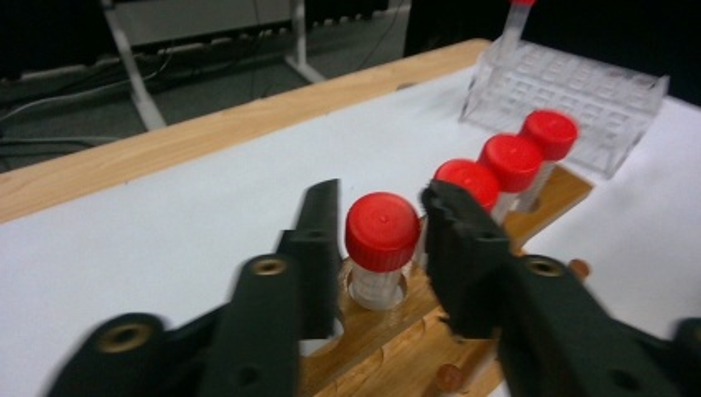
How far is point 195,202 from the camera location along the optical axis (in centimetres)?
28.0

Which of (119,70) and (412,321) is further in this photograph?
(119,70)

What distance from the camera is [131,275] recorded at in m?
0.230

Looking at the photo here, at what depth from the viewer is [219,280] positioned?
0.232 metres

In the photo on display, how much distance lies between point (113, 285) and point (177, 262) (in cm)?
3.9

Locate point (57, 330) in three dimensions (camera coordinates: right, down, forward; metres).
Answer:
(-0.167, 0.074, 0.202)

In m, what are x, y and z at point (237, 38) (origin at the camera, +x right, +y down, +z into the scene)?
(-0.655, -0.926, 2.065)

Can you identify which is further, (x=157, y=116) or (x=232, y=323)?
(x=157, y=116)

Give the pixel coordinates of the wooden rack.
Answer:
(397, 348)

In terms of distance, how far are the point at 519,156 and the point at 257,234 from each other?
0.191m

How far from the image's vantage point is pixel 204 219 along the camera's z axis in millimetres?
269

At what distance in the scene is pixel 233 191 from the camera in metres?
0.292

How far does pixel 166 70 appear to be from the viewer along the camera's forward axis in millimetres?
1758

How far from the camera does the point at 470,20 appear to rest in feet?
4.558

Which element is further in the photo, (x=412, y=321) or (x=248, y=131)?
(x=248, y=131)

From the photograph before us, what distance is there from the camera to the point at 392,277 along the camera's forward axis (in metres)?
0.096

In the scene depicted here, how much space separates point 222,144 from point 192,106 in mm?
1322

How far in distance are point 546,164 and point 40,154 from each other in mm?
1615
